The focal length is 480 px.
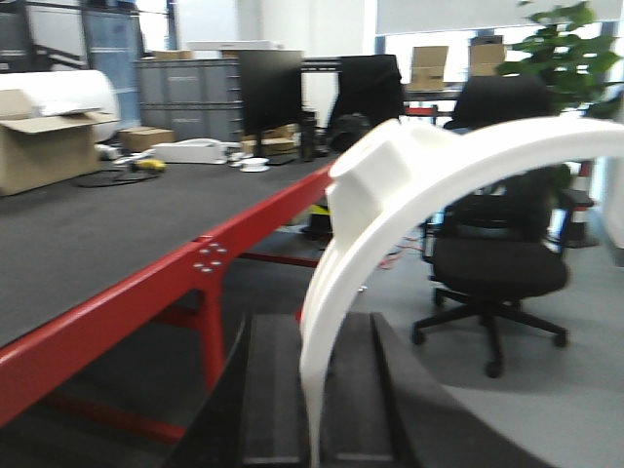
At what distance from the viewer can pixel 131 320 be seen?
96.6 cm

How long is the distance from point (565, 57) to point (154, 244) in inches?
106.36

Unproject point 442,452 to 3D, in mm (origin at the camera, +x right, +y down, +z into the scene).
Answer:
(18, 32, 66)

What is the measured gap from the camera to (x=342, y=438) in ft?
0.256

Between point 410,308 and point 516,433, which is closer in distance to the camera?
point 516,433

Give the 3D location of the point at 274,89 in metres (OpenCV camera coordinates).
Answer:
(-0.154, -0.552, 2.056)

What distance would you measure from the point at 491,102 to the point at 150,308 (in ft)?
5.370

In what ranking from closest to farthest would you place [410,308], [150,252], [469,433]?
[469,433]
[150,252]
[410,308]

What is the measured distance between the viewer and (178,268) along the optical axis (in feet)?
3.583

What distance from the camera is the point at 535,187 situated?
80.63 inches

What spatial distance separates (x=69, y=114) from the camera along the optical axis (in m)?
1.840

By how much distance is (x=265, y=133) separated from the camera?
243.8 cm

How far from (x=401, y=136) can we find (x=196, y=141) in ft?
7.788

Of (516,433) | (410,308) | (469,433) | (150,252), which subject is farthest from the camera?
(410,308)

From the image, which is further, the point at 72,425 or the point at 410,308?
the point at 410,308

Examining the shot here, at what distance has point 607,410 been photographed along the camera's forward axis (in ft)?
5.299

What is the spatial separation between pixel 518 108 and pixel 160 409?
1814 mm

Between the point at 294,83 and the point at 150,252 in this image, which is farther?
the point at 294,83

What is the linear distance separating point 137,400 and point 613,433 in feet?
5.254

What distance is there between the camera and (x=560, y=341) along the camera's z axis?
6.423ft

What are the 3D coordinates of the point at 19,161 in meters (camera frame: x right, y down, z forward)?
(-0.997, -0.201, 1.681)

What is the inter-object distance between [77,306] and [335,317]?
2.967 ft

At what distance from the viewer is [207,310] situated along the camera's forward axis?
4.114ft
